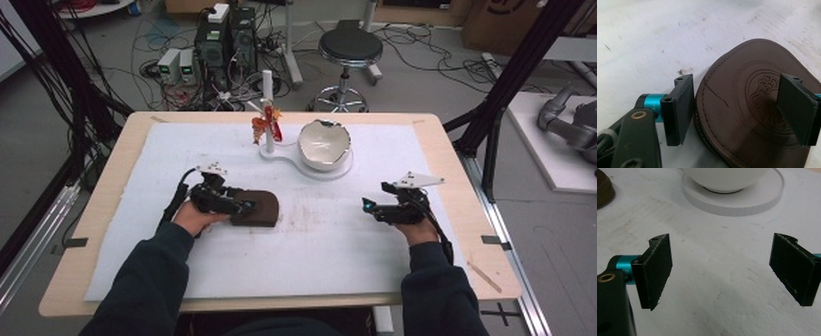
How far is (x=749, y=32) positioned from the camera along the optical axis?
177 mm

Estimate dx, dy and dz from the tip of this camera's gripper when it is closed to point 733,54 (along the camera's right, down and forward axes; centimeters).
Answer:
(-0.1, -3.1, 0.6)

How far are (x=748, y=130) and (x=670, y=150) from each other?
0.164ft

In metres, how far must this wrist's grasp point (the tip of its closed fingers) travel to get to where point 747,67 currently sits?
0.022

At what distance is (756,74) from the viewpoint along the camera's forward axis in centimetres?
11.1

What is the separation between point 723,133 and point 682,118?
0.026 m

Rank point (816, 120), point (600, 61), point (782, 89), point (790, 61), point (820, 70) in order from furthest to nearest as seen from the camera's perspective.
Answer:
point (820, 70) → point (790, 61) → point (600, 61) → point (782, 89) → point (816, 120)

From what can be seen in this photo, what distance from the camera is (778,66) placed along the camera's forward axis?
5.01 inches

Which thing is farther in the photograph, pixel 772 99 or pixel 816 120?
pixel 772 99

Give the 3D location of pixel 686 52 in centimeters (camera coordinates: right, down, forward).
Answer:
(-1.9, -2.8, 13.9)

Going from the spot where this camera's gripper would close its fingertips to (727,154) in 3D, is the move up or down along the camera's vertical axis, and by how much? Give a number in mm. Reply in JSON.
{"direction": "down", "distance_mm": 31}

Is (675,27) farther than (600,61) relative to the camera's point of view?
Yes

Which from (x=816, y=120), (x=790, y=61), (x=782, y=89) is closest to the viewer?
(x=816, y=120)

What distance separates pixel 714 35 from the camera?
0.160 m

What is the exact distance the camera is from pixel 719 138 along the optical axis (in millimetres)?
84

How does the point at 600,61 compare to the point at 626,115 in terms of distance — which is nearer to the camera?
the point at 626,115

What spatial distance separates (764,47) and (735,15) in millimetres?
73

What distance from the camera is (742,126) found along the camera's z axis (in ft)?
0.294

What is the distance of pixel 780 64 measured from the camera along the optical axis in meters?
0.131

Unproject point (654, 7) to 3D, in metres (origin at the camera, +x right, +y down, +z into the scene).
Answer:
(-0.055, -0.078, 0.159)

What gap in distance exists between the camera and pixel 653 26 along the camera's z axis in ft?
0.479

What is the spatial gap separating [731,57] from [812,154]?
0.341ft

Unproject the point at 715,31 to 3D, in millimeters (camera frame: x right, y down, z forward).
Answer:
(7, -56, 163)

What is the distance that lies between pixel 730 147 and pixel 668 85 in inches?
2.54

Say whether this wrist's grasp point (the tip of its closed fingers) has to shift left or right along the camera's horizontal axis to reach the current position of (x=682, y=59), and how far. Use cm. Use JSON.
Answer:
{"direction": "left", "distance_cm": 4.3}

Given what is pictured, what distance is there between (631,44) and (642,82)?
3.8cm

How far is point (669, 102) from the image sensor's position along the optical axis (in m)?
0.069
